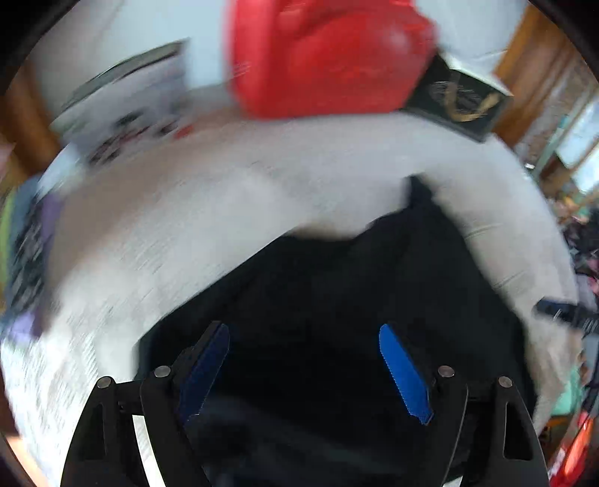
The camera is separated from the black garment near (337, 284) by 22.4 centimeters.
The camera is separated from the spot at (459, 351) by 20.6 centimeters.
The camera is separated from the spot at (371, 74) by 23.3 centimeters.
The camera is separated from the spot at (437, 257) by 24.5 centimeters.
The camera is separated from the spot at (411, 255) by 24.0 centimeters.
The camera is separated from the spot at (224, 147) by 28.8 centimeters.
